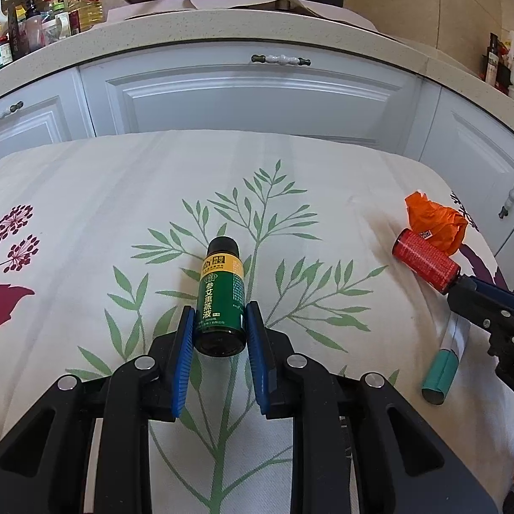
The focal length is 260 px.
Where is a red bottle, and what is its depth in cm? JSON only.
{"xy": [425, 261], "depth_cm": 13.5}
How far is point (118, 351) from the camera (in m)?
0.125
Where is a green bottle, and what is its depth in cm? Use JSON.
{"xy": [219, 299], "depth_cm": 11.3}
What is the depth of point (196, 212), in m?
0.198
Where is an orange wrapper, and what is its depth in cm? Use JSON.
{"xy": [435, 219], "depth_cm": 13.6}
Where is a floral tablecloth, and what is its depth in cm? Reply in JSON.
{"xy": [69, 202], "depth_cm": 21.9}
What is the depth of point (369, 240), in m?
0.174
